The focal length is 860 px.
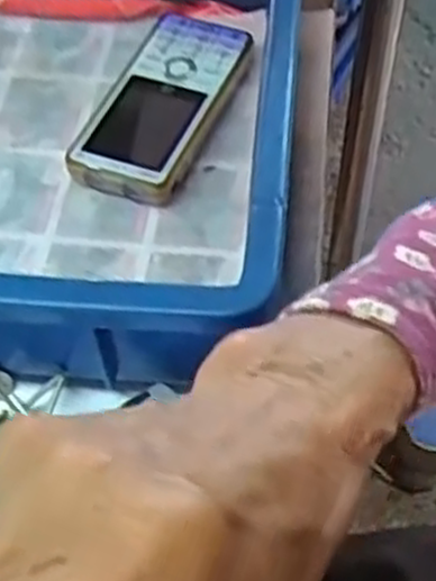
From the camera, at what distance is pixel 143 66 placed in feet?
1.609

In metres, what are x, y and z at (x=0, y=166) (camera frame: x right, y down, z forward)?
(-0.112, -0.061, 0.471)

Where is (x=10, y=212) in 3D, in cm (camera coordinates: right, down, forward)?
(-10.2, -3.6, 44.8)

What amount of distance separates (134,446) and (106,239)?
282mm

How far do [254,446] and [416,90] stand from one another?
1615 millimetres

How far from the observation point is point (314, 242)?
436 mm

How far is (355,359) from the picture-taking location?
0.210 metres

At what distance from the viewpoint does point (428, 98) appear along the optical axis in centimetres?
167.7

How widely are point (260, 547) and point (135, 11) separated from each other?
0.445 meters

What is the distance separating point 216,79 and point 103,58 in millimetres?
80

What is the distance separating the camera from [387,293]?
0.231 metres

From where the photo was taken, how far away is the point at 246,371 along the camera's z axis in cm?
20.5

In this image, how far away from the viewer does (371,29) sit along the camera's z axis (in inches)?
34.44

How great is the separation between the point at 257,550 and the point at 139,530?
0.026m

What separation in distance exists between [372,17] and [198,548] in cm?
80.4

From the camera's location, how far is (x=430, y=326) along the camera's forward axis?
22.4 cm

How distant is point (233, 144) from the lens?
0.472 m

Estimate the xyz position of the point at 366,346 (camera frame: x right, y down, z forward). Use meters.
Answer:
(0.038, 0.014, 0.215)
